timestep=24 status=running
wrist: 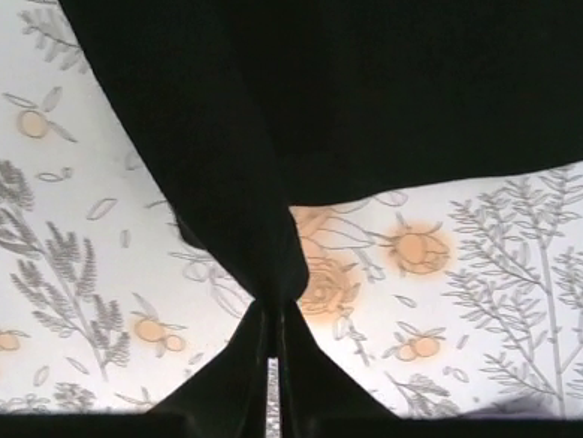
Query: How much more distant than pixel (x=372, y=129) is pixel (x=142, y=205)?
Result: ~32 mm
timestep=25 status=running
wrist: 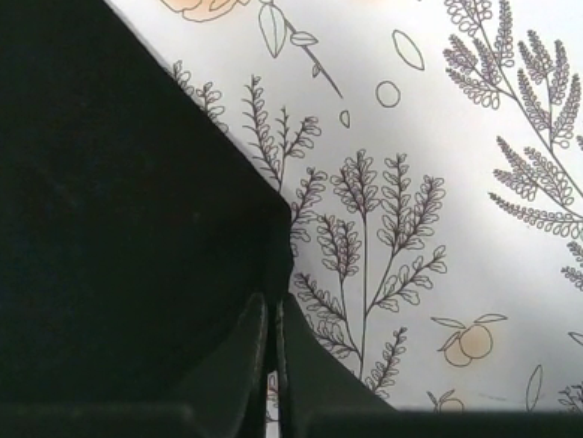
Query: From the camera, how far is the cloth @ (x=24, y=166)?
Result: ~144 mm
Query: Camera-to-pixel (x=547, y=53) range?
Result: ~143 mm
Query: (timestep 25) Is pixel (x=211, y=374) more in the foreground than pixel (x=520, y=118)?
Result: Yes
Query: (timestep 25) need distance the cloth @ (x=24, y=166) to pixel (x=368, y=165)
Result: ~85 mm
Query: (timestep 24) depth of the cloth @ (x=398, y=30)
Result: ~149 mm
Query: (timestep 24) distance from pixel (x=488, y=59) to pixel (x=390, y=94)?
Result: ~27 mm
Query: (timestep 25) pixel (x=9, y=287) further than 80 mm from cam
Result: Yes
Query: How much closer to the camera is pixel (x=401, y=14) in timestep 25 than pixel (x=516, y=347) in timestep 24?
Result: 85 mm
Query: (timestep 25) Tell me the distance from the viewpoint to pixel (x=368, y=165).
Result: ~147 mm
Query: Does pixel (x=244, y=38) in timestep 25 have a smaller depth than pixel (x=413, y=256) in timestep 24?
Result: Yes
